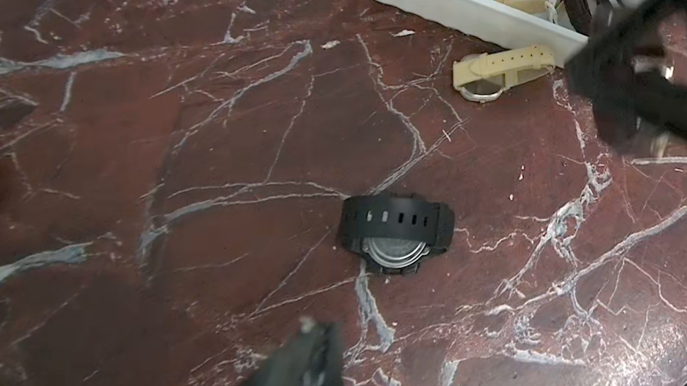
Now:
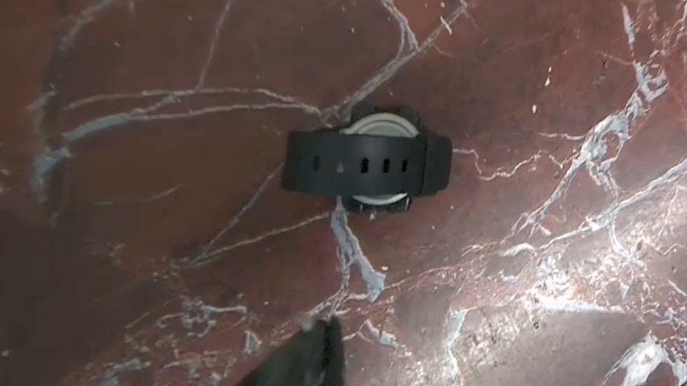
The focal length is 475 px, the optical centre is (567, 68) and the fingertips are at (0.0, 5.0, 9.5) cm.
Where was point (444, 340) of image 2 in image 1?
out of view
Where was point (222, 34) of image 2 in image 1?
[287, 142]
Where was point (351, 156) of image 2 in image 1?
[392, 210]
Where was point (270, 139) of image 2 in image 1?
[314, 220]
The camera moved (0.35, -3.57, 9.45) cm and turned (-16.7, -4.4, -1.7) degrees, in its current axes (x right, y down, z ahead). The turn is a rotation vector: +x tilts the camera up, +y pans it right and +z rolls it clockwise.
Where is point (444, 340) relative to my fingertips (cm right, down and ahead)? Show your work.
Same point in image 1: out of view, so can't triangulate
Depth ≈ 22.4 cm
Right of the camera ≈ -5.8 cm
Down from the camera ≈ 12.0 cm
Offset = (right, down, depth) − fingertips = (-5.8, 12.0, 22.4) − (0.0, 5.0, 9.5) = (-5.8, 7.0, 12.9) cm
Between the fingers? no
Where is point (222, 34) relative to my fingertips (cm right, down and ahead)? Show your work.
Same point in image 1: (287, 142)
Lens distortion: small
Corrected for the turn = (287, 142) rotated by (16.7, 4.4, 1.7) degrees = (334, -5)
Disparity in x = 334 − 222 = 112 px
Pixels from centre = 334 − 567 = -233 px
Depth = (focal length × move right − pixels from centre × move ahead) / disparity = (475 × 0.35 − (-233) × 9.45) / 112 = (166.25 − (-2201.85)) / 112 = 2368.1 / 112 = 21.1 cm
Right of the camera = (x − centre x) × depth / focal length = (222 − 567) × 21.1 / 475 = -15.3 cm
Down from the camera = (y − centre y) × depth / focal length = (34 − 68) × 21.1 / 475 = -1.5 cm
Offset = (right, down, depth) − fingertips = (-15.3, -1.5, 21.1) − (0.0, 5.0, 9.5) = (-15.3, -6.5, 11.6) cm
Between the fingers? no
